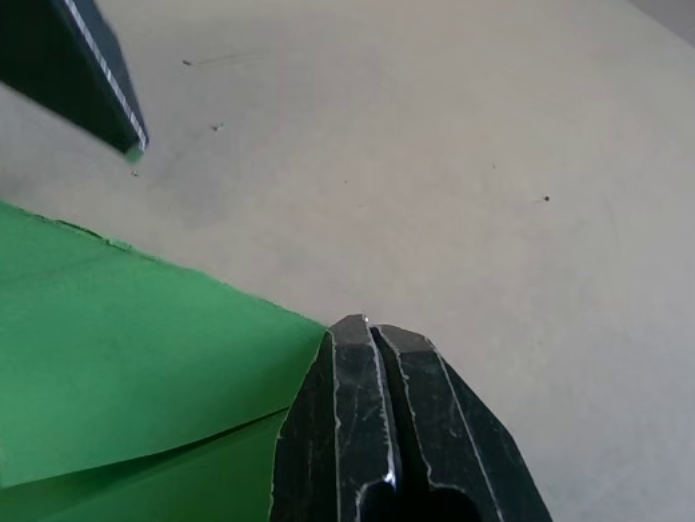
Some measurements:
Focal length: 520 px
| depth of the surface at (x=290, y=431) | 6.7 centimeters. |
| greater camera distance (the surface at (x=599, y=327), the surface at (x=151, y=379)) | The surface at (x=599, y=327). |
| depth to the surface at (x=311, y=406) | 7.0 centimeters. |
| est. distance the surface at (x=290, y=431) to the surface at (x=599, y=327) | 8.2 centimeters. |
